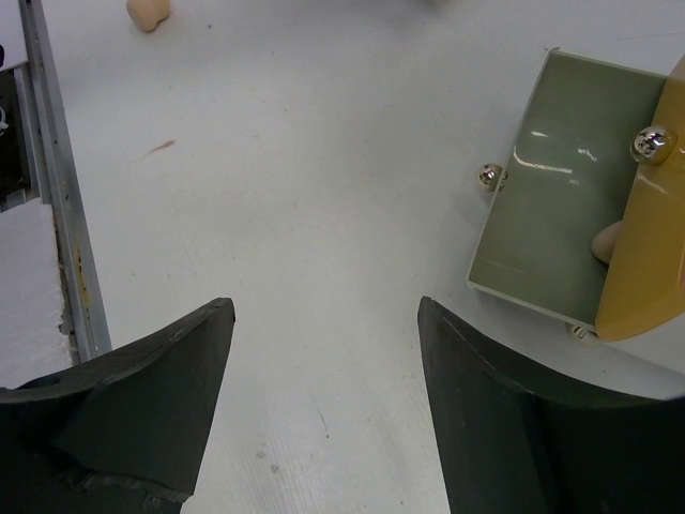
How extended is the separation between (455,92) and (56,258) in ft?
1.485

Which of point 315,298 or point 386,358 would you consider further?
point 315,298

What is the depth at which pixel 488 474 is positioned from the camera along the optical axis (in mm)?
82

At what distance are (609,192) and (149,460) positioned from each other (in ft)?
1.301

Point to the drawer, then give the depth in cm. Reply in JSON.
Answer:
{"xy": [557, 182], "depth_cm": 38.7}

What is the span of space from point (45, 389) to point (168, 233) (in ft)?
1.240

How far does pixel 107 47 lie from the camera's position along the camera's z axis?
0.548m

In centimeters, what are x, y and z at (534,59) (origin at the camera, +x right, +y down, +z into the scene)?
(20.9, -22.2, 45.2)

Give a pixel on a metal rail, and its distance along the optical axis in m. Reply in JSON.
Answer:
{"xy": [59, 203], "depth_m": 0.459}

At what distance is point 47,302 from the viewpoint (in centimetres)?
40.7

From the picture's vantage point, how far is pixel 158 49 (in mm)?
534

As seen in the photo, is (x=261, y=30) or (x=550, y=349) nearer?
(x=550, y=349)

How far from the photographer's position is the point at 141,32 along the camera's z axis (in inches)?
21.70

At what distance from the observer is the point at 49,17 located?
1.932ft

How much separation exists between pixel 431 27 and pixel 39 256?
0.503 meters

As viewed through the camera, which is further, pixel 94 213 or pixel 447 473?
pixel 94 213

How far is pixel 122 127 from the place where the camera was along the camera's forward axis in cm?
48.9

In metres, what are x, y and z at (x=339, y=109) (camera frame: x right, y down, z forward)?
(-0.003, -0.168, 0.458)

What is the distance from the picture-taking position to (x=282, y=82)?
19.07 inches
